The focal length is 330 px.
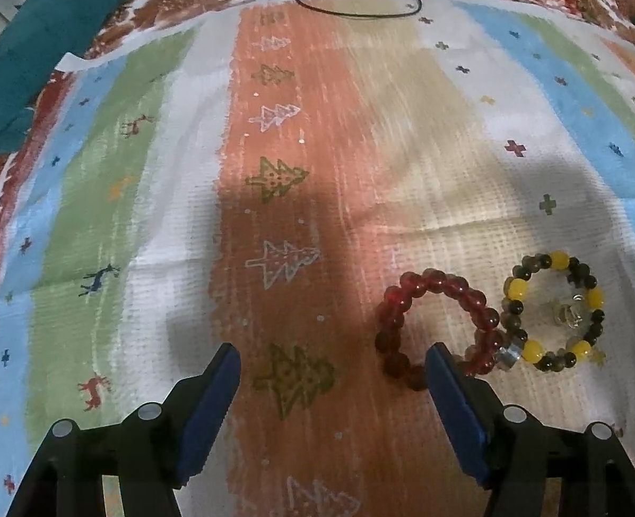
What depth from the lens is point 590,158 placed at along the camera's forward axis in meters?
0.207

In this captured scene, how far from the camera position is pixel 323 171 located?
0.218 m

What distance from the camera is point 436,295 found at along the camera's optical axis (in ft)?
0.571

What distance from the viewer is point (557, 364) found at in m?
0.146

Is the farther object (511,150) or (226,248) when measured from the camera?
(511,150)

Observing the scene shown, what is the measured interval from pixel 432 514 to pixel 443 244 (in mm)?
155

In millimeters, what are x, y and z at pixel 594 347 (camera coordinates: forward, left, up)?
(146, -176, -56)

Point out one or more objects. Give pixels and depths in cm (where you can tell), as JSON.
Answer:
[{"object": "striped cloth", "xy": [167, 214], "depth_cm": 21.1}, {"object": "teal cloth", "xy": [35, 55]}, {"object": "red bead bracelet", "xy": [438, 326]}, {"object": "yellow-and-dark bead bracelet", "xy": [556, 310]}, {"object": "small silver ring", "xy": [508, 356]}]

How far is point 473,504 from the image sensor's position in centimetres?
12.0

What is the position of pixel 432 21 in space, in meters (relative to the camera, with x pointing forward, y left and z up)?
(0.316, -0.141, 0.303)

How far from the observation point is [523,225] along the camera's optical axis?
0.187m

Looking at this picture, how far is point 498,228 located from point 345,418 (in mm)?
150

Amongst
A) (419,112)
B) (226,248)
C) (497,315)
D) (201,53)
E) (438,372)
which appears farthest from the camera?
(201,53)

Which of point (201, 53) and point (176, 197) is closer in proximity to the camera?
point (176, 197)

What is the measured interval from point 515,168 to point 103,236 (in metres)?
0.319

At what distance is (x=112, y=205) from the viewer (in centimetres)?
22.6

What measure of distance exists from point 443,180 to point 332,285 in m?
0.108

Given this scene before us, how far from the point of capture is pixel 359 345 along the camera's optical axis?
16.4 centimetres
